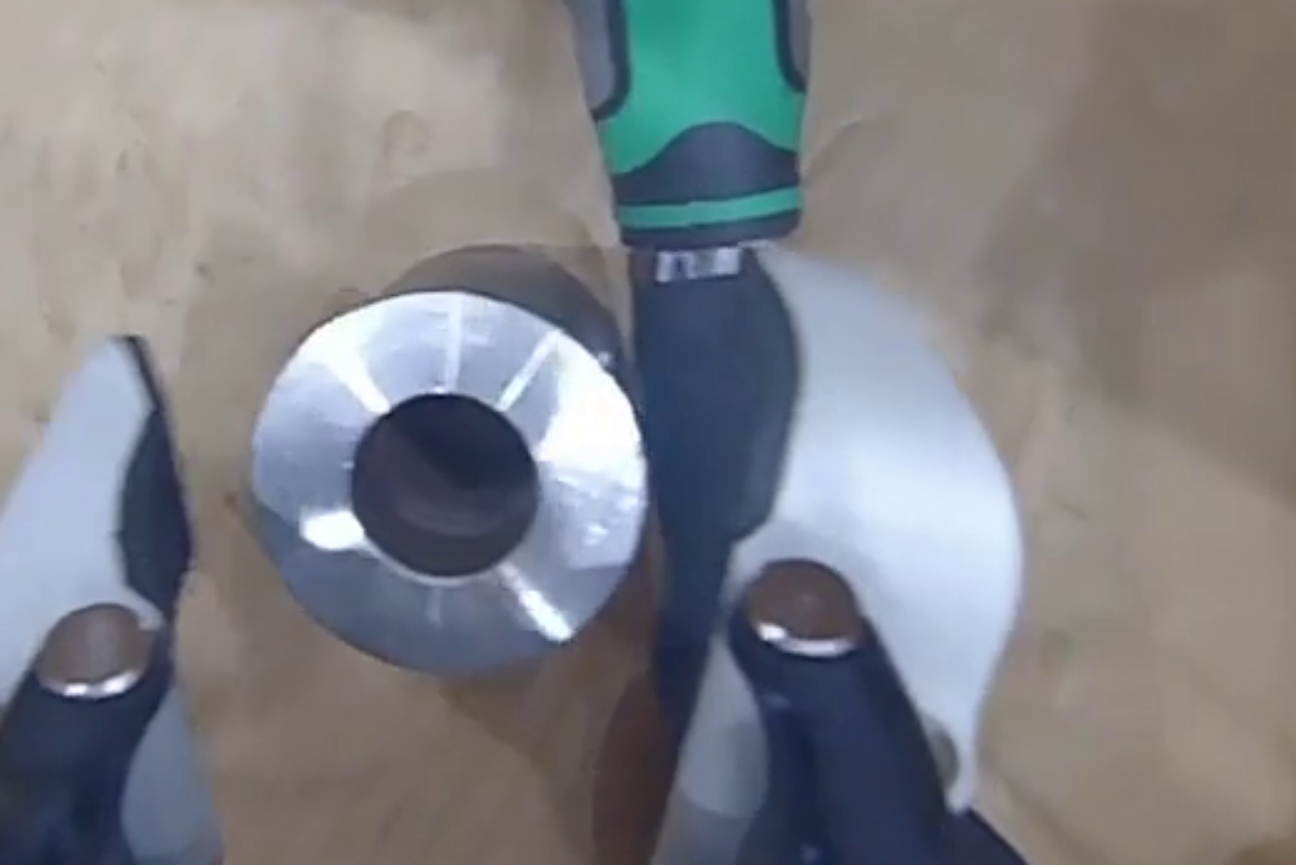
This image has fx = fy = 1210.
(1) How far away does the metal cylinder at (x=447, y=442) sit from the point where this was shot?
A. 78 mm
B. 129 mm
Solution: B
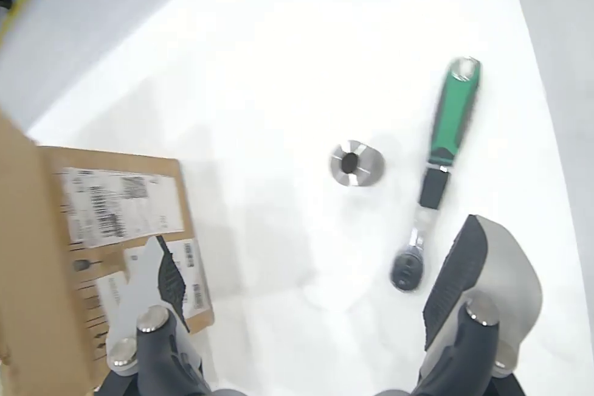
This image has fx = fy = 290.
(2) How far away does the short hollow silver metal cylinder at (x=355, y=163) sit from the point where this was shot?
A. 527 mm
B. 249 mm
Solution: B
